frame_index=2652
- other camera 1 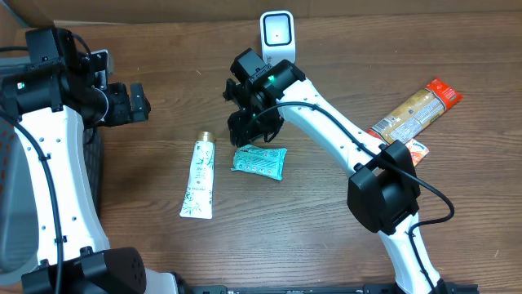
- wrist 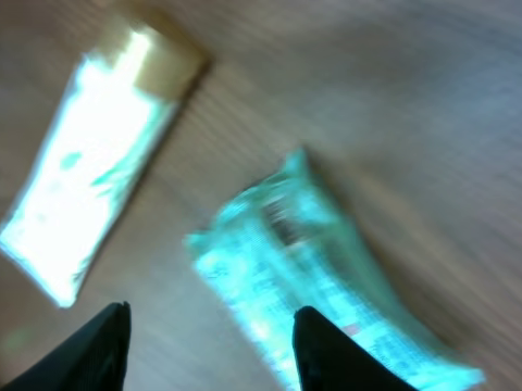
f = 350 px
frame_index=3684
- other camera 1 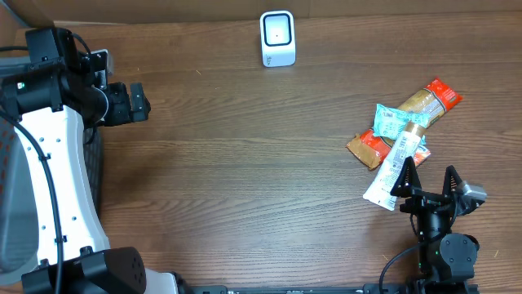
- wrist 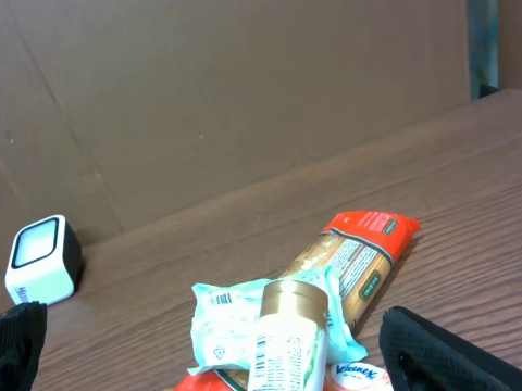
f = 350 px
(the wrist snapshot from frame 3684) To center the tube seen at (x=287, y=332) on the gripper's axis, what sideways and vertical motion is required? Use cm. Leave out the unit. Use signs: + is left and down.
-4.6, 10.0
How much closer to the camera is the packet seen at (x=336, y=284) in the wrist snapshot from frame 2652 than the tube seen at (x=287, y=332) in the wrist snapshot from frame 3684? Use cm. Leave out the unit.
6.0
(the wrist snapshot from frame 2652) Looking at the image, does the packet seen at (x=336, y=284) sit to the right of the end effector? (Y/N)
Y
